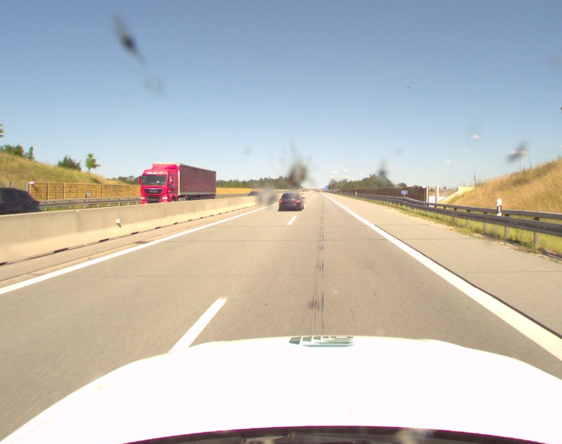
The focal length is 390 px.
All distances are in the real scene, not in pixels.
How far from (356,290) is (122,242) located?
28.7 feet

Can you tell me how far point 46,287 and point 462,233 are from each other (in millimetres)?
11680

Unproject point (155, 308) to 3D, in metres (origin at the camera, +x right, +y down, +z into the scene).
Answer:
(-1.62, 1.09, 5.47)

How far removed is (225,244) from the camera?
11.4 metres

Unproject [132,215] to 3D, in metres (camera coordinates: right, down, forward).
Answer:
(-5.23, -0.29, 14.65)

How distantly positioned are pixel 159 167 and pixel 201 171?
7498mm

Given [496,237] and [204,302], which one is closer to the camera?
[204,302]

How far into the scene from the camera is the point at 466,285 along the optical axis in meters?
5.94

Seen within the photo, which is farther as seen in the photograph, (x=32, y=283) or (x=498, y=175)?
(x=498, y=175)

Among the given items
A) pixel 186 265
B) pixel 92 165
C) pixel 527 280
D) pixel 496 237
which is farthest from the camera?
pixel 92 165

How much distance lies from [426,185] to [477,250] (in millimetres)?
22816

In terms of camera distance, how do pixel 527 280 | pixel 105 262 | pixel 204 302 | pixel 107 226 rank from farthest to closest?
1. pixel 107 226
2. pixel 105 262
3. pixel 527 280
4. pixel 204 302

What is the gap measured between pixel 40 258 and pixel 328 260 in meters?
6.55

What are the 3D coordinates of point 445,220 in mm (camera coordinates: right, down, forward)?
(7922, -86, 18210)

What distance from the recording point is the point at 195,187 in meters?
41.9

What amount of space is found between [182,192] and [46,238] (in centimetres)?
2852

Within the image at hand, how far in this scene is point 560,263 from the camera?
7.31 metres

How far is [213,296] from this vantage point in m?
5.82

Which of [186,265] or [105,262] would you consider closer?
[186,265]

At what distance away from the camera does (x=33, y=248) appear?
31.9 feet

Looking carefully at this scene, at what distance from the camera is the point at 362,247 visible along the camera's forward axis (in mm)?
10155

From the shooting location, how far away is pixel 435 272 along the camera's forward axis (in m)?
6.97

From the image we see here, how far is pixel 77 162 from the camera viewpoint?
70.4 meters
